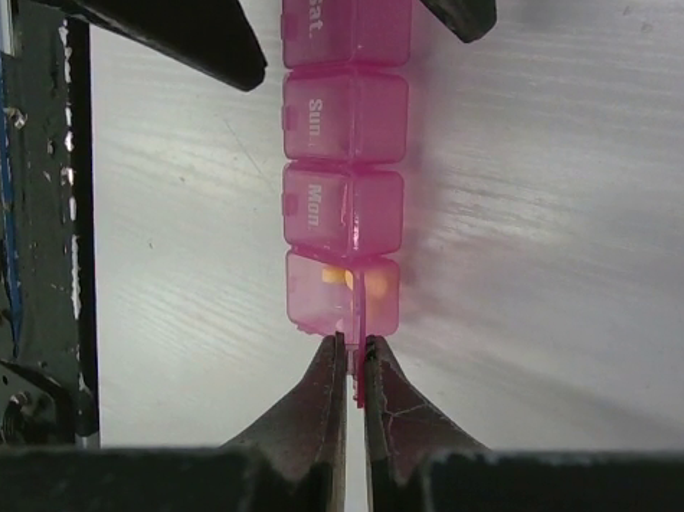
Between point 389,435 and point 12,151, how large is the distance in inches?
12.16

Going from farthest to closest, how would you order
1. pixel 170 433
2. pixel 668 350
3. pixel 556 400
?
pixel 170 433 > pixel 556 400 > pixel 668 350

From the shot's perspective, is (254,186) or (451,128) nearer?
(451,128)

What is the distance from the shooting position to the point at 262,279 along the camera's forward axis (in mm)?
229

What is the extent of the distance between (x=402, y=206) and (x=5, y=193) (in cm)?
25.3

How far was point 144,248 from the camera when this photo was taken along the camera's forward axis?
26.9 centimetres

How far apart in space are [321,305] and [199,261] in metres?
0.092

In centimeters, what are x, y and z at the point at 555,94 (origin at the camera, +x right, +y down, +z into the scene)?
(5.9, -4.5, 15.5)

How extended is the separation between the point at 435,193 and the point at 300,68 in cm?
5.6

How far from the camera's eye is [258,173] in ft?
0.724

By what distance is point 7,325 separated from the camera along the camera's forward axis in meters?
0.345

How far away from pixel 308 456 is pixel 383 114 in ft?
0.380

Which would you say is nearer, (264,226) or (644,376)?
(644,376)

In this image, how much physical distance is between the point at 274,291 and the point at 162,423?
115 mm

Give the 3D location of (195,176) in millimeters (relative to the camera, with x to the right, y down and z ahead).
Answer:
(-62, -33, 241)

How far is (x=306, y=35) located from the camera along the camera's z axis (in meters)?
0.167

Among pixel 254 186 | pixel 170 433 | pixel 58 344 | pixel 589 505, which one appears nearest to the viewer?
pixel 589 505

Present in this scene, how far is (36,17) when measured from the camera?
280 mm

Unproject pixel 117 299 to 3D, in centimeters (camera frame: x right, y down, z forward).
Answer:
(-11.4, 2.3, 29.0)

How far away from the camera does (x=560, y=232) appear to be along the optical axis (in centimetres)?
16.0

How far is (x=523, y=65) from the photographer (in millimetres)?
158

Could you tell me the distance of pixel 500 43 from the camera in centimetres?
16.1

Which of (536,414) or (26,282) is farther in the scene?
(26,282)
